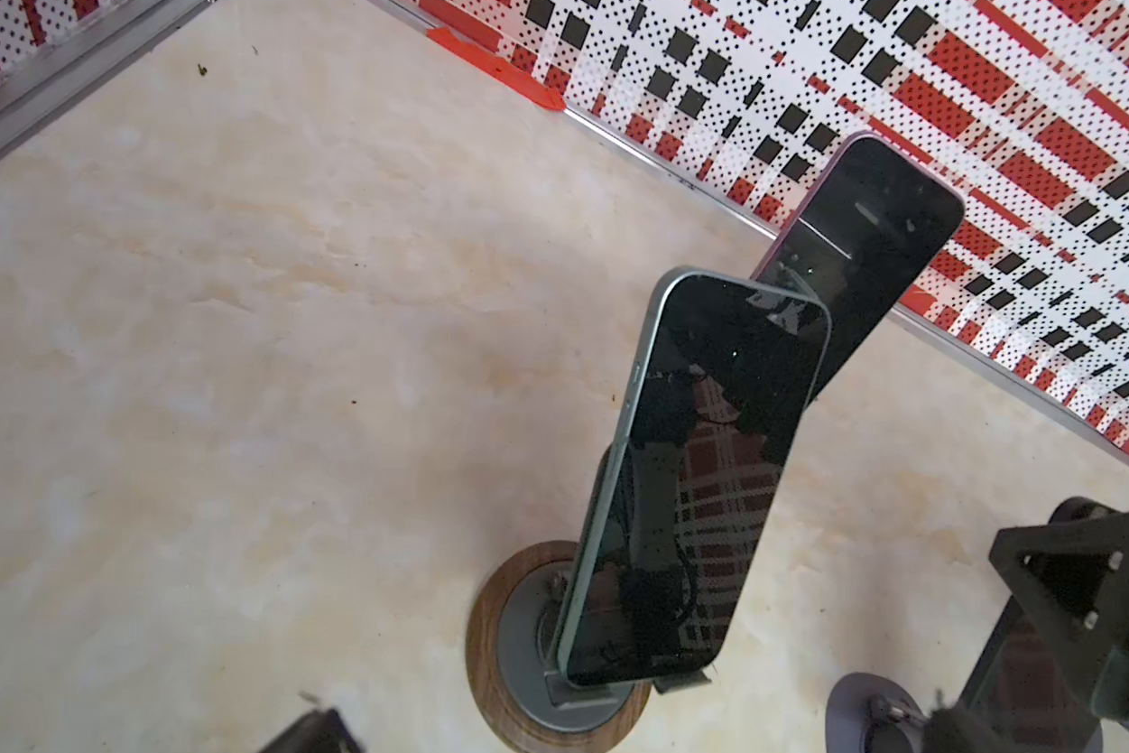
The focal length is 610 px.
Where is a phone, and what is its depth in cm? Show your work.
Position in the image: (731, 343)
Opposite edges: (628, 681), (751, 281)
Apparent size = √((751 − 628)² + (681 − 281)²) = 418 px
Actual size ≈ 14.6 cm
Distance = focal length × actual size ÷ apparent size = 610 × 14.6 ÷ 418 = 21.3 cm
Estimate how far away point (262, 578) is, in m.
0.253
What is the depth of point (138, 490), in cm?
24.7
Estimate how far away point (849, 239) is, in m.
0.302
